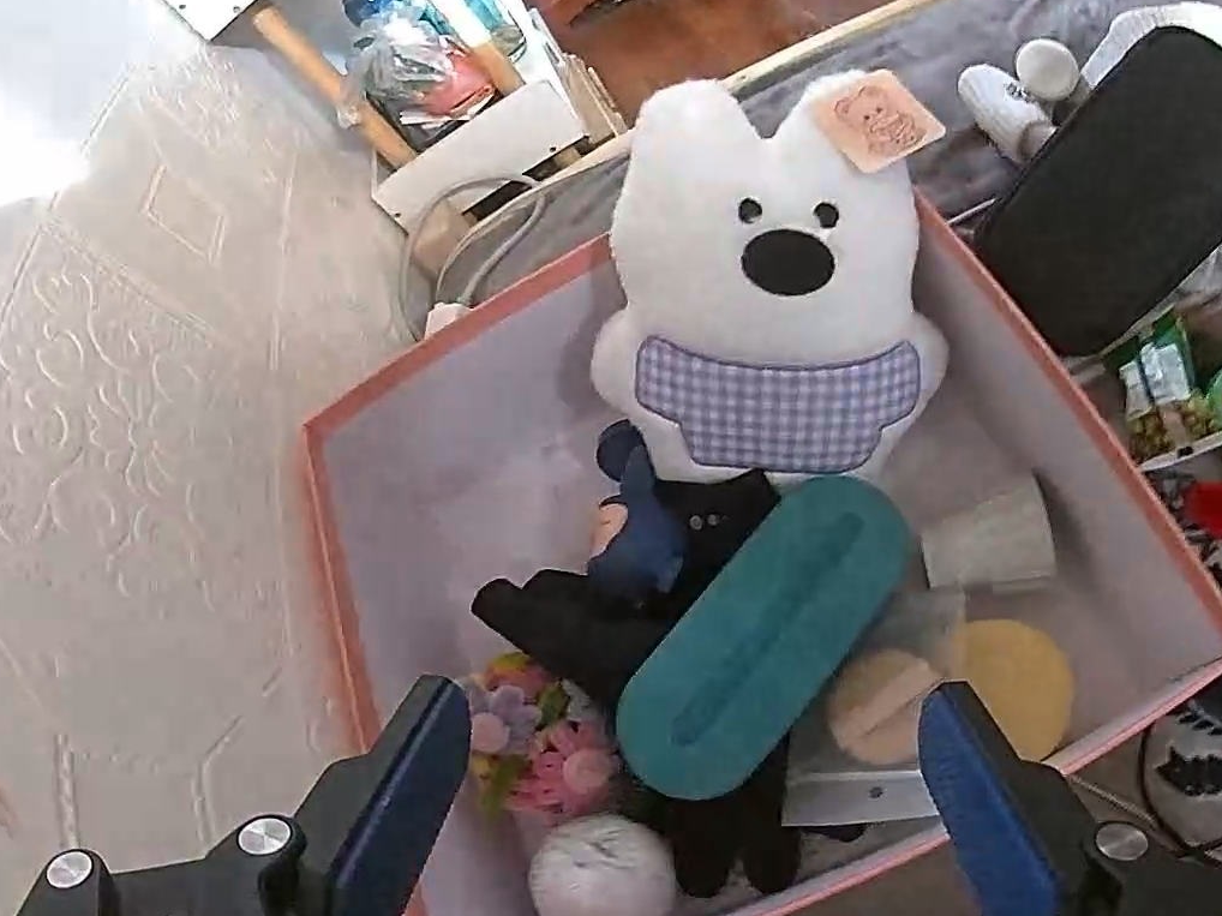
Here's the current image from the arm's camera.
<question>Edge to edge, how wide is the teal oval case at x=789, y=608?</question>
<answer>6.3 cm</answer>
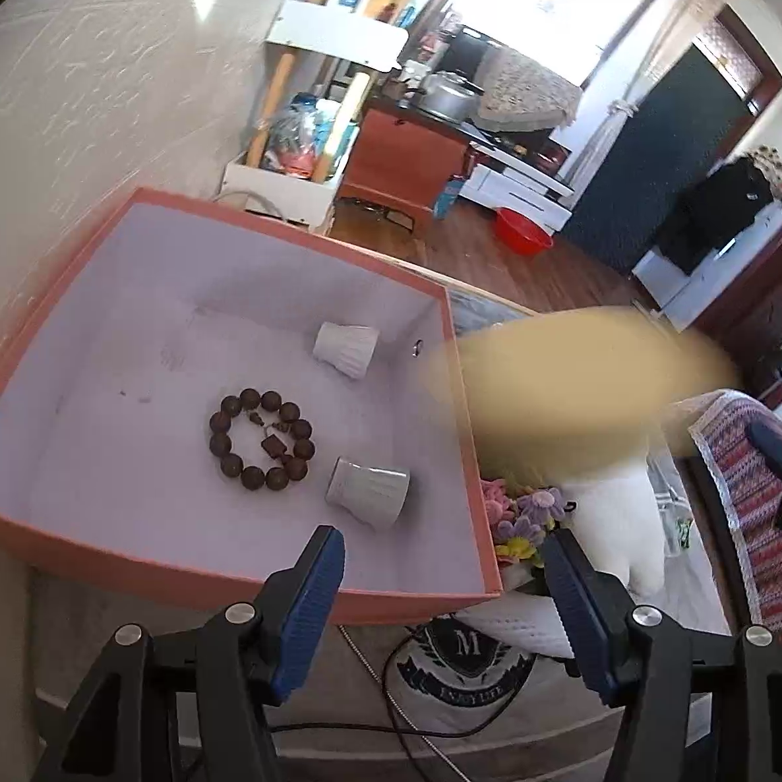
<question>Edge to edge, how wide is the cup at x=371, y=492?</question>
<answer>6.3 cm</answer>
